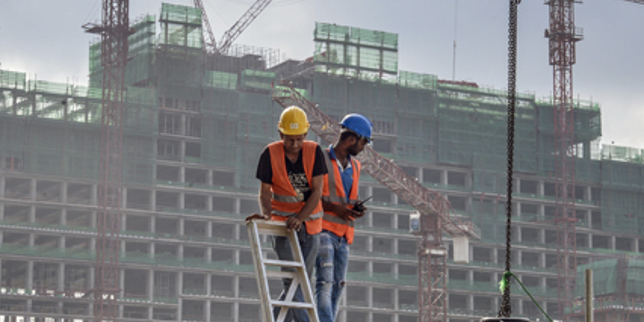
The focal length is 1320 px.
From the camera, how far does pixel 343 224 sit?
1188 cm

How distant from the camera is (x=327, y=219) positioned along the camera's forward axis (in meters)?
11.8

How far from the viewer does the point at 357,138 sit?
12136 millimetres

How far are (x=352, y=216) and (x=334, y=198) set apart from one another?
0.77 feet

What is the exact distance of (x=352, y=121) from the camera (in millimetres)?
12158

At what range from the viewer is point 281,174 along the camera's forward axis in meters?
11.4

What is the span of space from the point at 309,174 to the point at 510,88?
685 cm

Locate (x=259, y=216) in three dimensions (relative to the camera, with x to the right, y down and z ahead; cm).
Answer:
(-53, 47, 1110)

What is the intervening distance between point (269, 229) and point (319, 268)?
34.7 inches

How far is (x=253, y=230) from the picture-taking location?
410 inches

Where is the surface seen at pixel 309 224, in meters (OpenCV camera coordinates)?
(-0.11, 0.55, 11.34)

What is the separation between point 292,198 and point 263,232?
2.29 ft

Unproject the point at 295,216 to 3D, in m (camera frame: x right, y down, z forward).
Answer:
(-0.22, 0.47, 11.16)

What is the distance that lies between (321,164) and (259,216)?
762mm

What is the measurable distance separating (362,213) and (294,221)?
0.93 meters

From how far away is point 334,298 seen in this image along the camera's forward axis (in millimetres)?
11893

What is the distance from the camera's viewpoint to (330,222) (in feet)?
38.6

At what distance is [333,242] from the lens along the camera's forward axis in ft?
38.6
